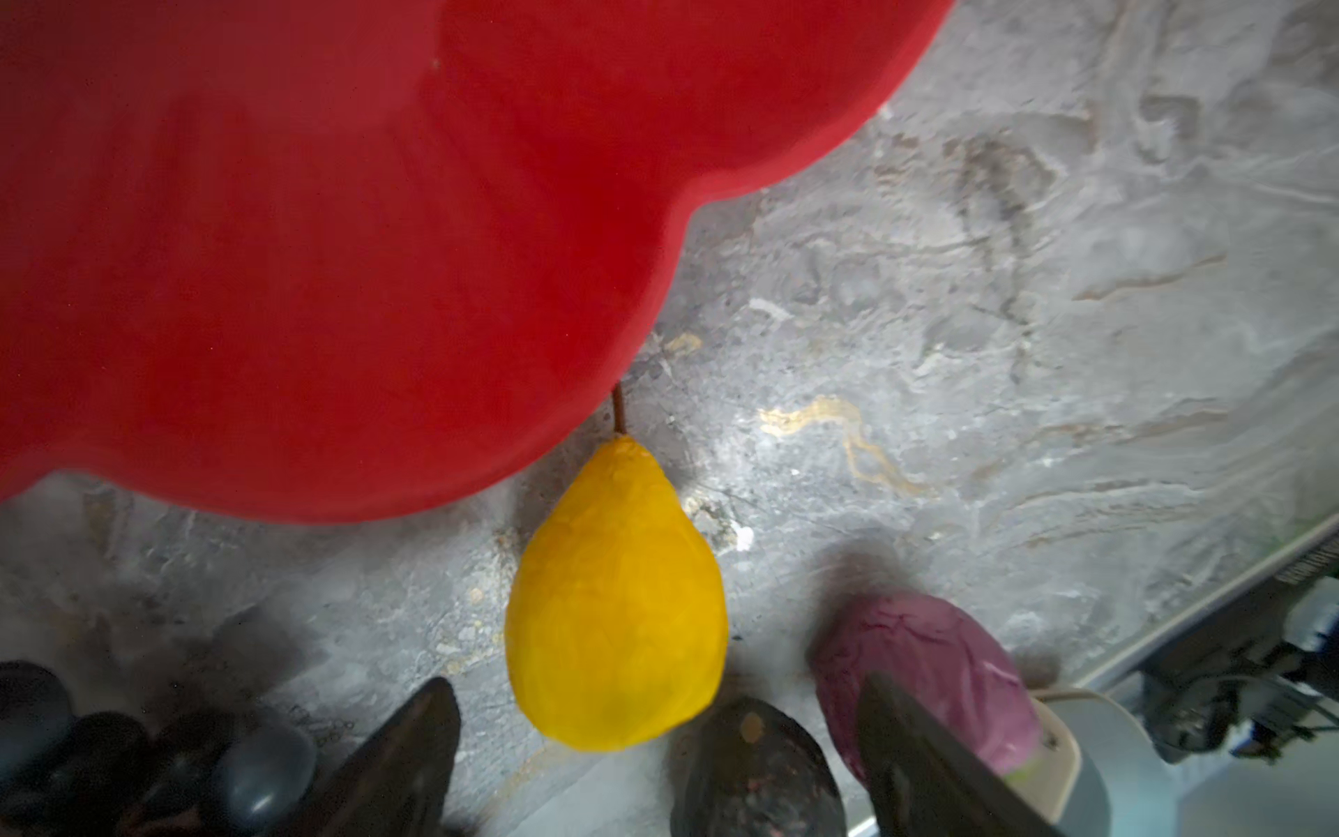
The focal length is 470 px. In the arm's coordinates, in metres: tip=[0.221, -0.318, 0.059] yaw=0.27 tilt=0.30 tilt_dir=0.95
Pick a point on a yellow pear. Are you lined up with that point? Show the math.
Yellow pear: pixel (616, 602)
Spot straight below the gripper: (652, 703)
Gap right in the image ≈ -0.006 m
Gap up in the image ≈ 0.018 m
Image right, in the arm's axes = (cos(yaw), sin(yaw)) = (cos(0.27), sin(0.27)) = (0.964, 0.267)
Image up, in the arm's axes = (-sin(yaw), cos(yaw)) = (-0.267, 0.964)
Move = gap right * image right + gap up * image up = -0.006 * (0.964, 0.267) + 0.018 * (-0.267, 0.964) = (-0.011, 0.016) m
New position = tip + move = (0.221, -0.318) + (-0.011, 0.016) = (0.210, -0.302) m
Length of the move = sqrt((-0.011)^2 + 0.016^2) = 0.019 m
Lined up (within 0.02 m)? 0.019 < 0.02, so yes
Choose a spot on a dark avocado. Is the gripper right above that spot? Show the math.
Dark avocado: pixel (757, 775)
Spot straight below the gripper: (652, 703)
Gap right in the image ≈ 0.032 m
Gap up in the image ≈ -0.044 m
Image right, in the arm's axes = (cos(yaw), sin(yaw)) = (cos(0.27), sin(0.27)) = (0.964, 0.267)
Image up, in the arm's axes = (-sin(yaw), cos(yaw)) = (-0.267, 0.964)
Move = gap right * image right + gap up * image up = 0.032 * (0.964, 0.267) + (-0.044) * (-0.267, 0.964) = (0.043, -0.034) m
New position = tip + move = (0.221, -0.318) + (0.043, -0.034) = (0.264, -0.352) m
Length of the move = sqrt(0.043^2 + (-0.034)^2) = 0.055 m
Lined up (within 0.02 m)? 0.055 >= 0.02, so no
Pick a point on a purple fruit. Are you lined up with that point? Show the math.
Purple fruit: pixel (935, 667)
Spot straight below the gripper: (652, 703)
Gap right in the image ≈ 0.083 m
Gap up in the image ≈ -0.020 m, after correcting for the viewing angle (in raw pixels, the point is above the landing spot)
Image right, in the arm's axes = (cos(yaw), sin(yaw)) = (cos(0.27), sin(0.27)) = (0.964, 0.267)
Image up, in the arm's axes = (-sin(yaw), cos(yaw)) = (-0.267, 0.964)
Move = gap right * image right + gap up * image up = 0.083 * (0.964, 0.267) + (-0.020) * (-0.267, 0.964) = (0.085, 0.003) m
New position = tip + move = (0.221, -0.318) + (0.085, 0.003) = (0.306, -0.315) m
Length of the move = sqrt(0.085^2 + 0.003^2) = 0.085 m
Lined up (within 0.02 m)? 0.085 >= 0.02, so no
